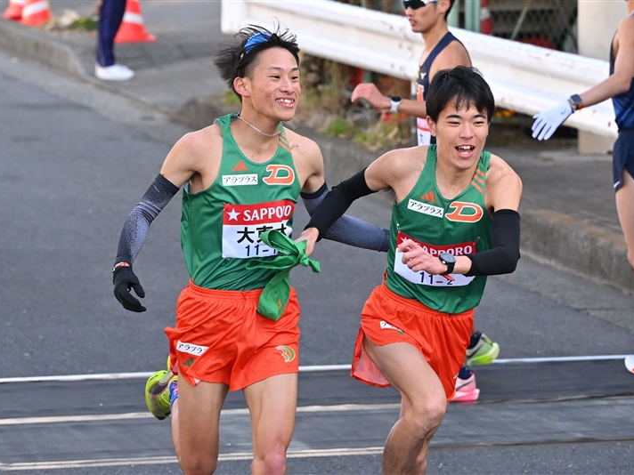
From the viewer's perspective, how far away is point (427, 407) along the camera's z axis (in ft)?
27.1

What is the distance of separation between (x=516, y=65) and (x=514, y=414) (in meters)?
6.90

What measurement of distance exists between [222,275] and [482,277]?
1166mm

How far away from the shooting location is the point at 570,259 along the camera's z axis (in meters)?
15.8

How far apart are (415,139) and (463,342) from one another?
32.2ft

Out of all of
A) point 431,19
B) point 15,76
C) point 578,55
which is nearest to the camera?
point 431,19

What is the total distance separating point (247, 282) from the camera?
8.45m

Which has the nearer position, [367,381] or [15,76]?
[367,381]

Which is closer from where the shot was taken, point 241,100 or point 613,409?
point 241,100

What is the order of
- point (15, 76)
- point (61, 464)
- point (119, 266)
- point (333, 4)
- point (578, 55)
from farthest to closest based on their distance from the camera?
point (15, 76), point (333, 4), point (578, 55), point (61, 464), point (119, 266)

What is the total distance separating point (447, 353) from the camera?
350 inches

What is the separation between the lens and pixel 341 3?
856 inches

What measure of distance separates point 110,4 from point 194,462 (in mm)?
19611

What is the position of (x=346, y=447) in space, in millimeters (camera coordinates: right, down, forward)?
(135, 951, 10312)

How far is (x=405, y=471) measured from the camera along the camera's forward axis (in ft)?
27.8

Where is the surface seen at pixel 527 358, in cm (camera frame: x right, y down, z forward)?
(118, 68, 1279)

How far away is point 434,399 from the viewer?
8.28 m

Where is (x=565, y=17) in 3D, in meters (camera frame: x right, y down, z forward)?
(2.27, -2.01, 20.82)

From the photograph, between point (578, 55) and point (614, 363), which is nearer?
point (614, 363)

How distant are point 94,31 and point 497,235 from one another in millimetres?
25173

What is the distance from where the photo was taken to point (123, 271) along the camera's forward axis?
7849 millimetres

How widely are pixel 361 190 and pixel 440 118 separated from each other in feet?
1.98

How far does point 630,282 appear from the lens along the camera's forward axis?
1479 cm
